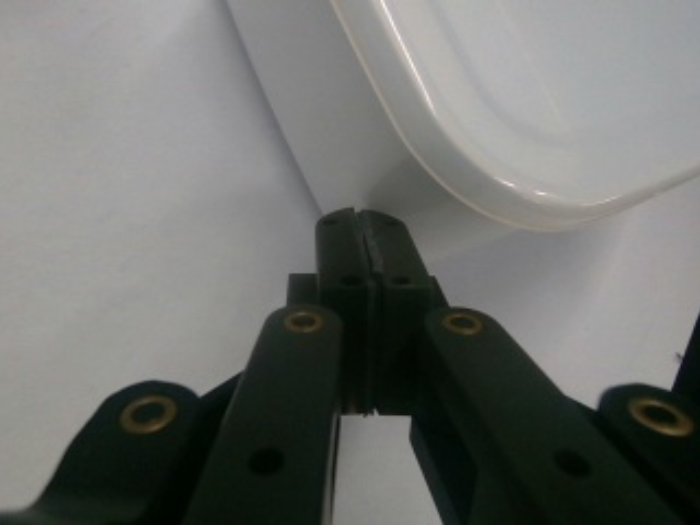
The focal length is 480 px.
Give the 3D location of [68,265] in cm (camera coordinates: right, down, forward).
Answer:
(-6.6, 0.1, 10.7)

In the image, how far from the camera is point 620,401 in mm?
64

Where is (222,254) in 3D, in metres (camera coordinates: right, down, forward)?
(-0.033, -0.002, 0.122)

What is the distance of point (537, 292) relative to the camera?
15.7cm

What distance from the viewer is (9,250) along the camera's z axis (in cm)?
10.3

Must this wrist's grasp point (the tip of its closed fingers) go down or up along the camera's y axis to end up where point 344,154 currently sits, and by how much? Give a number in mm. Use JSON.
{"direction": "up", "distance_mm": 25}

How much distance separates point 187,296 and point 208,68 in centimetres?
6.5

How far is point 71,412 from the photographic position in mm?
101

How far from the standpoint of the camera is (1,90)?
11.0 centimetres

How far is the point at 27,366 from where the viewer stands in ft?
0.327

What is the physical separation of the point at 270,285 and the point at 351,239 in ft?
0.118

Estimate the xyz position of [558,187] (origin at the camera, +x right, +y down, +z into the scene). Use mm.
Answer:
(33, -12, 77)

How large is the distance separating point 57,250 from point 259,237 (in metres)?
0.048

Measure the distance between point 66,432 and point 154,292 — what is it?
0.117 ft

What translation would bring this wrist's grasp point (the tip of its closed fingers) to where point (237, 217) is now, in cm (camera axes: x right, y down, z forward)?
(-3.4, -1.4, 1.3)

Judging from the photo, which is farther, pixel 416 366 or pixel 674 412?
pixel 416 366

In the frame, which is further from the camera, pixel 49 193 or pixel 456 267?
pixel 456 267

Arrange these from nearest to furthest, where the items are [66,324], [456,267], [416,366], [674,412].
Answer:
[674,412] < [416,366] < [66,324] < [456,267]

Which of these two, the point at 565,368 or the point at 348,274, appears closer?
the point at 348,274

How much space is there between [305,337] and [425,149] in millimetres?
35

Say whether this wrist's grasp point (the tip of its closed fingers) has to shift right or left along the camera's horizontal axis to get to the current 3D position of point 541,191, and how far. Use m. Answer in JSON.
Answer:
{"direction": "right", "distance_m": 0.026}

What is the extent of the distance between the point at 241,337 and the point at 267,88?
0.219ft

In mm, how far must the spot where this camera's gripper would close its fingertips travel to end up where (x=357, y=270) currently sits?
26

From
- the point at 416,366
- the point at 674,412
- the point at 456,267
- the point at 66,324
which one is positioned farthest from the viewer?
the point at 456,267

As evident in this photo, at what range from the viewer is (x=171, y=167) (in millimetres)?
122

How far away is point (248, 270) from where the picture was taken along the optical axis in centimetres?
12.3

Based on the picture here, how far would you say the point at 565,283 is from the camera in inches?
6.38
